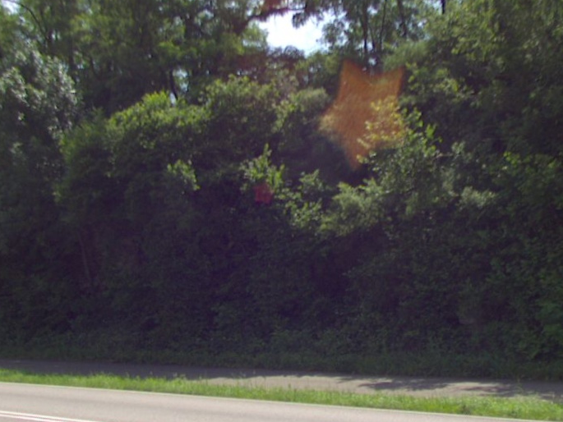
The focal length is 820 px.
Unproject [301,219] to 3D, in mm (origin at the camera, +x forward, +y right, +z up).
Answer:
(26054, 606, -274)

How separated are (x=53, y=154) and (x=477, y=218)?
16951mm

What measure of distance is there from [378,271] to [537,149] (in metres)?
5.16

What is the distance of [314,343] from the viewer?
78.9 feet

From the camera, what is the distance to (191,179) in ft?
83.3

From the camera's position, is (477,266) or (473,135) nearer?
(477,266)

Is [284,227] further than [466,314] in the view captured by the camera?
Yes

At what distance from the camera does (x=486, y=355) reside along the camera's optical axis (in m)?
19.9

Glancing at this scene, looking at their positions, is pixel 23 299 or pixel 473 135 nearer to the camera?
pixel 473 135

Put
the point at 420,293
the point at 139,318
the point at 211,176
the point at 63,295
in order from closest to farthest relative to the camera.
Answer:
1. the point at 420,293
2. the point at 211,176
3. the point at 139,318
4. the point at 63,295

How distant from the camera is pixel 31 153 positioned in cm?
3061

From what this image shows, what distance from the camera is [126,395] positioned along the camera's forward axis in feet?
53.8

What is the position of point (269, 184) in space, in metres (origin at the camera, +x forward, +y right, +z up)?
(25.99, -0.37, 0.79)

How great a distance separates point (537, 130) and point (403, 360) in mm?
6666

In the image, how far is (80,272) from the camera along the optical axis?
35.0m

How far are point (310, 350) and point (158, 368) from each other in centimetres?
586

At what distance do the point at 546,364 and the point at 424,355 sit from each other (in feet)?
11.2

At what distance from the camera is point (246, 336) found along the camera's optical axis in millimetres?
25712

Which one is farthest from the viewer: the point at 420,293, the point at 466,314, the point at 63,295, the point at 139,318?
the point at 63,295

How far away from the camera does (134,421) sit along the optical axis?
1180 centimetres

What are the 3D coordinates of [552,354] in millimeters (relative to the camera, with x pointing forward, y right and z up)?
(19251, 6341, -3273)

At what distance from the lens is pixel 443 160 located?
24888 mm

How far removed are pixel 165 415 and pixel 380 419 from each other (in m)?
3.41
